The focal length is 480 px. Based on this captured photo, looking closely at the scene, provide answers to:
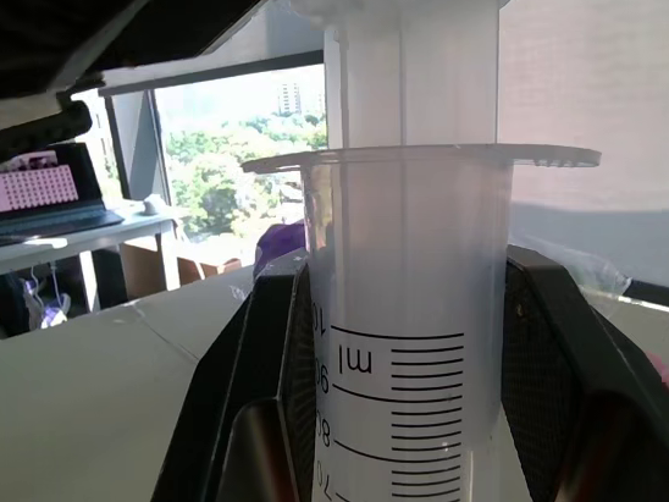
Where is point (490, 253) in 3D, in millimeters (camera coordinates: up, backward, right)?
(0, -79, 26)

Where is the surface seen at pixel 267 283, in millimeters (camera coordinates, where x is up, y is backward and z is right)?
(-6, -83, -11)

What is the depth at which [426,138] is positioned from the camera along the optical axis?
78 mm

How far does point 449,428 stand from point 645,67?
2.283 ft

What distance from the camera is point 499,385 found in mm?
86

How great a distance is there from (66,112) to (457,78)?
0.336 feet

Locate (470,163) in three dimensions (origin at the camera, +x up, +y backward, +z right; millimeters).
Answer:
(14, -75, 21)

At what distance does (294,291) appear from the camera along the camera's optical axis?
8.1 cm

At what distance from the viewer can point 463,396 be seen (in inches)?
3.20

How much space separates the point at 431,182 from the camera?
0.07 meters

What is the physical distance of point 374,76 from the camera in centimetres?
7.8

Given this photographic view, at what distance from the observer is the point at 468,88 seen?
78 millimetres

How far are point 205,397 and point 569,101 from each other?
2.484 ft

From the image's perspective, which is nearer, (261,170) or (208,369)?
(208,369)

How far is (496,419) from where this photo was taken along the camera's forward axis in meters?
0.09

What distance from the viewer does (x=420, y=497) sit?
85 millimetres

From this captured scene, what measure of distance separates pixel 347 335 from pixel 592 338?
0.04 meters

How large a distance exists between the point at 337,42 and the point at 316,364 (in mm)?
57

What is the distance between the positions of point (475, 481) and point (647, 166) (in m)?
0.70
